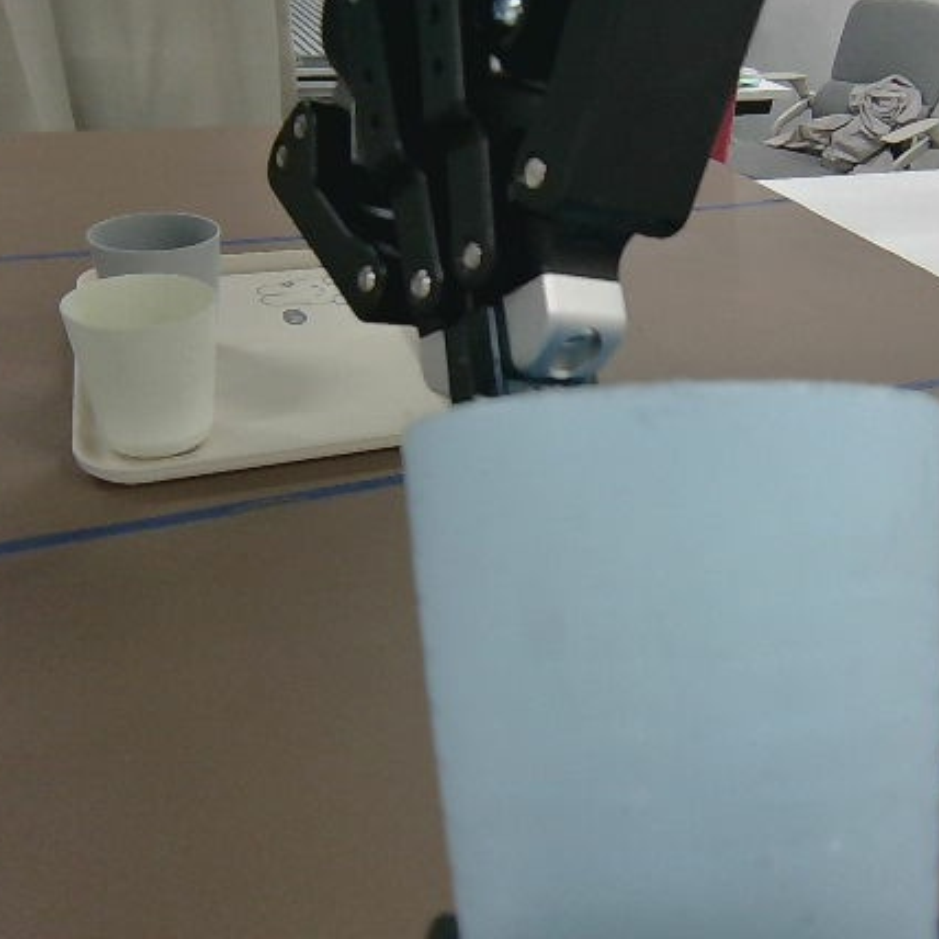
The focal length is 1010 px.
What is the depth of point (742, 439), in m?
0.095
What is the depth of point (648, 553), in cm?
9.6
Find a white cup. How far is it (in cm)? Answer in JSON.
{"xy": [139, 325], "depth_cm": 56.0}
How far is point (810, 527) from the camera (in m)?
0.098
